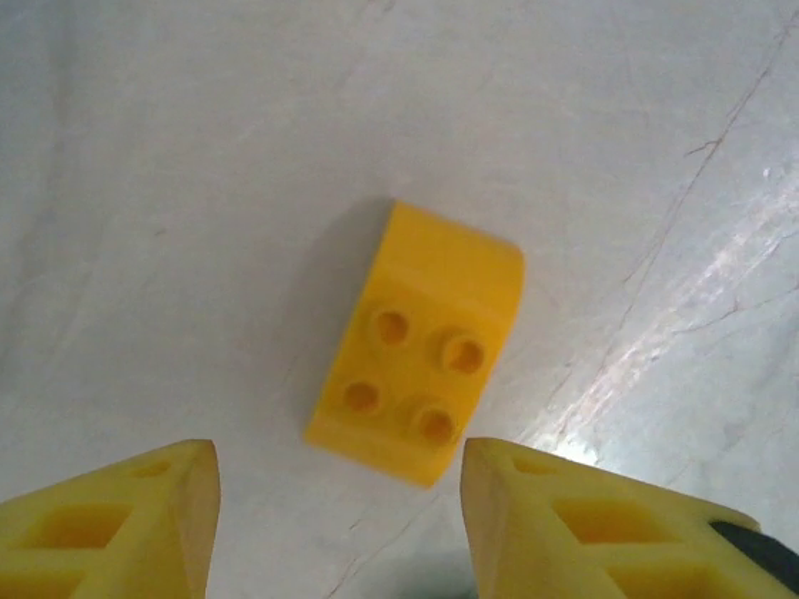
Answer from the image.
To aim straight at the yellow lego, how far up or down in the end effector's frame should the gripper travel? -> Move 0.2 inches up.
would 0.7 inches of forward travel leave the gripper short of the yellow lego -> yes
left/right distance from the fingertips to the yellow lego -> Should be 0.6 inches to the right.
